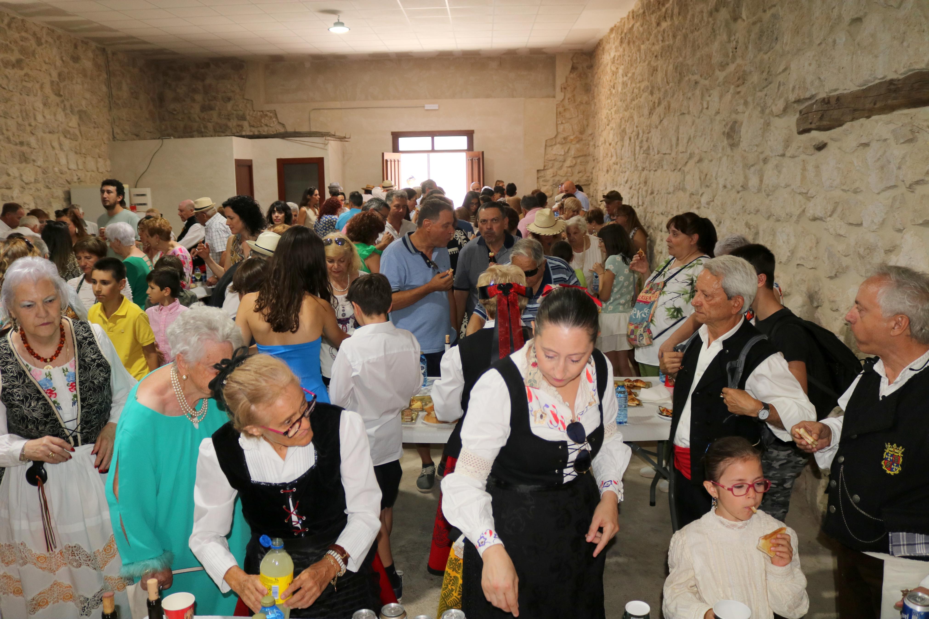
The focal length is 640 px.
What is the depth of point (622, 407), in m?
3.066
